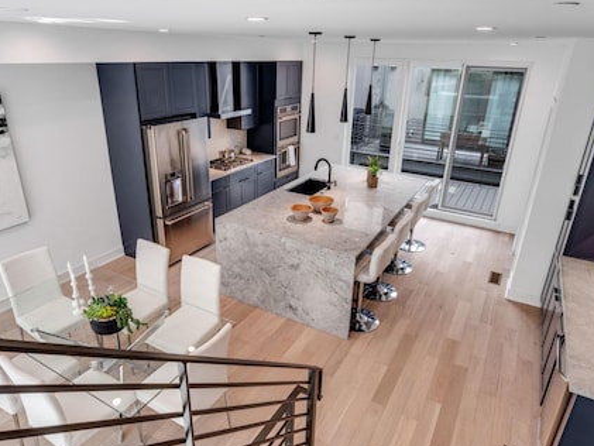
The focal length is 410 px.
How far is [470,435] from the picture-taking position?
3.09 m

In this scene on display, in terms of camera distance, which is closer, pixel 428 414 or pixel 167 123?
pixel 428 414

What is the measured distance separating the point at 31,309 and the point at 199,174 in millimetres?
2526

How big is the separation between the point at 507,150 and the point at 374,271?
3742 millimetres

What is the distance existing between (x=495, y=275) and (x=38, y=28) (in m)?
5.59

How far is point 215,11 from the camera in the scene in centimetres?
175

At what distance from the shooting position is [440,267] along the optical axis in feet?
17.9

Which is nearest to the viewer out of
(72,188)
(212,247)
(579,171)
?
(579,171)

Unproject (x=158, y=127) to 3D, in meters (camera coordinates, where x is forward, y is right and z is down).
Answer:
(4.54, -1.53, -1.05)

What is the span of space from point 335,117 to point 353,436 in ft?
17.6

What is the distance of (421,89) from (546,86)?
174 centimetres

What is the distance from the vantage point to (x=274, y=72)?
6.29m

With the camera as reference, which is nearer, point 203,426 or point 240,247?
point 203,426

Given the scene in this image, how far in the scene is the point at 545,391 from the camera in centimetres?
321

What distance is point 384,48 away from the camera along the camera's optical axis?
6.51m

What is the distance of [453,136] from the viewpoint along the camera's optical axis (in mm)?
6440

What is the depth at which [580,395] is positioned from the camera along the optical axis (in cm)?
238

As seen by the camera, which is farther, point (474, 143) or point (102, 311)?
point (474, 143)

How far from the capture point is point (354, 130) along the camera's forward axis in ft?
24.9

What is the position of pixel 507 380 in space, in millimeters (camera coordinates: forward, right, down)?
(3604, 1822, 1366)

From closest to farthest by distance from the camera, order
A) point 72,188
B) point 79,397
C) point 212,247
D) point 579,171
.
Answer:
point 79,397, point 579,171, point 72,188, point 212,247

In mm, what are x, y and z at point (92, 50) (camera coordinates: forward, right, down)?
(3835, -1917, -1617)

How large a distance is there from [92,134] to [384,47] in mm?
4488
